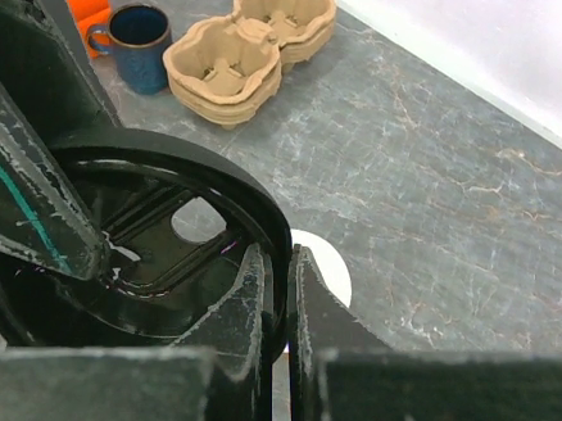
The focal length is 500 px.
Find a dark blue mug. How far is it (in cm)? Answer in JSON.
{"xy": [136, 30], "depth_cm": 53.7}
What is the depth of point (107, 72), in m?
0.573
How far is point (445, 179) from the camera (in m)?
0.549
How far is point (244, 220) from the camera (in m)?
0.136
